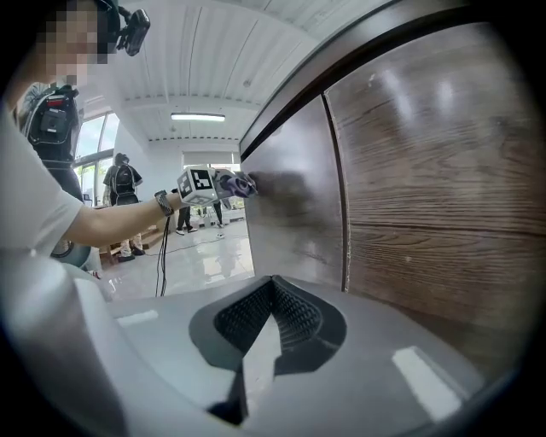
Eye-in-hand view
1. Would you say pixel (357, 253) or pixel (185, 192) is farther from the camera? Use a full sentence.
Looking at pixel (357, 253) and pixel (185, 192), the one further back is pixel (185, 192).
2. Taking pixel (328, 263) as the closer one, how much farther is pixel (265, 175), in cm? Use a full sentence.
The extra depth of pixel (265, 175) over pixel (328, 263) is 13.1 cm.
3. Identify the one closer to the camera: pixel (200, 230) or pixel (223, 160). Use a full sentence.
Of pixel (200, 230) and pixel (223, 160), the shallower in depth is pixel (200, 230).
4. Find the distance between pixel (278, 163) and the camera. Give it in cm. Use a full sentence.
Pixel (278, 163) lies at roughly 27.5 cm from the camera.
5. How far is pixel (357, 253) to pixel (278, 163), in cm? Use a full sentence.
Measured in 3D, the distance from pixel (357, 253) to pixel (278, 163) is 22.9 cm.
